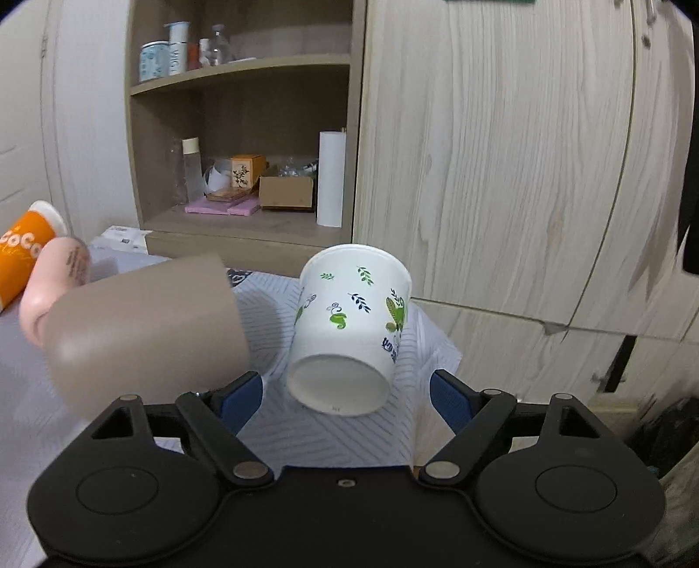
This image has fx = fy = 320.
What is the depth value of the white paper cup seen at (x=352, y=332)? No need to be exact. 144 mm
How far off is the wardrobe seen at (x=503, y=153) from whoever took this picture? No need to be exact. 346 mm
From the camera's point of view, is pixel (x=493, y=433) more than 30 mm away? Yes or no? Yes
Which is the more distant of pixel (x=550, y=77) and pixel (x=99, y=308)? Pixel (x=550, y=77)
